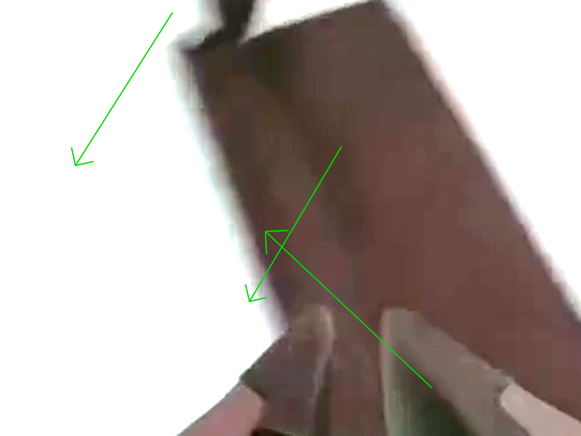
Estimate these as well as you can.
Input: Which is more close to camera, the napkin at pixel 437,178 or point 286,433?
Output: point 286,433
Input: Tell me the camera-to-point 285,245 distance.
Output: 24.9 centimetres
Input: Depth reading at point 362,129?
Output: 27.4 centimetres
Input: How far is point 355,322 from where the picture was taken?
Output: 23.6 centimetres
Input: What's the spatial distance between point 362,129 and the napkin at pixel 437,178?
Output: 4.1 centimetres
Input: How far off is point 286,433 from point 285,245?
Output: 18.8 centimetres
